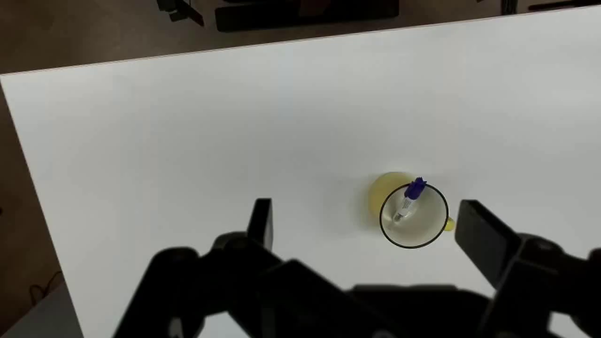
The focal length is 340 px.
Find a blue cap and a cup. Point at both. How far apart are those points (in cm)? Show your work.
Blue cap: pixel (416, 187), depth ≈ 44.2 cm
Cup: pixel (412, 231), depth ≈ 51.1 cm
Difference in the image plane ≈ 7.1 cm
Depth difference = 51.1 - 44.2 = 6.9 cm
Distance = sqrt(difference in the image plane^2 + depth difference^2) = sqrt(7.1^2 + 6.9^2) = 9.9 cm
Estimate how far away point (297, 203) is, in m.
0.550
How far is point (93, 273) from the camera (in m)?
0.565
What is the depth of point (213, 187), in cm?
53.7
